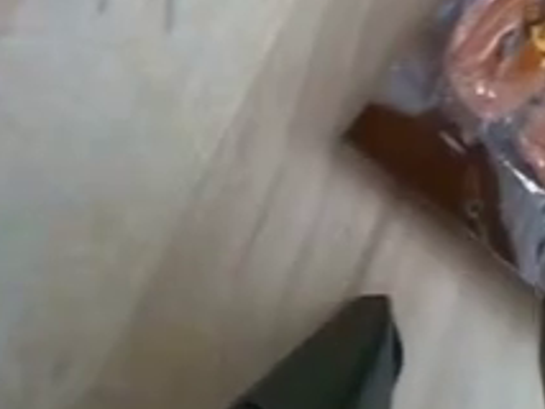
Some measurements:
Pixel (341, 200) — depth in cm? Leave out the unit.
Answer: 11.2
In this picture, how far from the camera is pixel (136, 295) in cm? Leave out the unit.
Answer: 10.0
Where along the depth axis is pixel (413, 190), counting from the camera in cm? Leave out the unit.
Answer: 11.7
